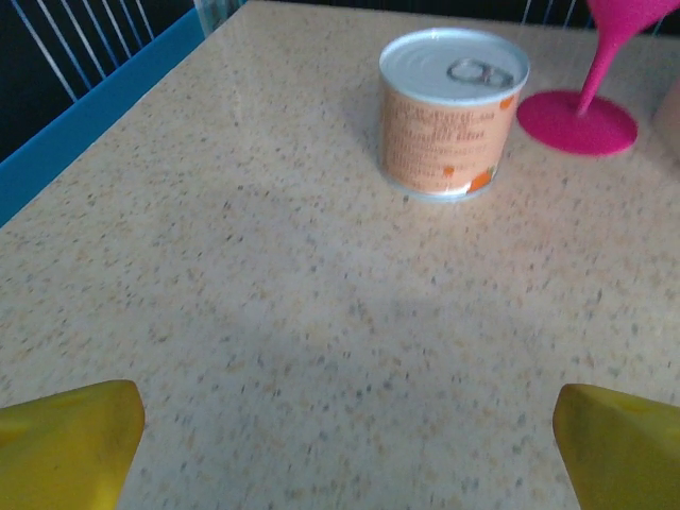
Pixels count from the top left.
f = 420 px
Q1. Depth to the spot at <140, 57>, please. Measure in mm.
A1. approximately 377 mm

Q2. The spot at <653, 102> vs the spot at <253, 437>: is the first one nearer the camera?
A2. no

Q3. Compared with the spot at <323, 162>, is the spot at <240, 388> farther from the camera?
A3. no

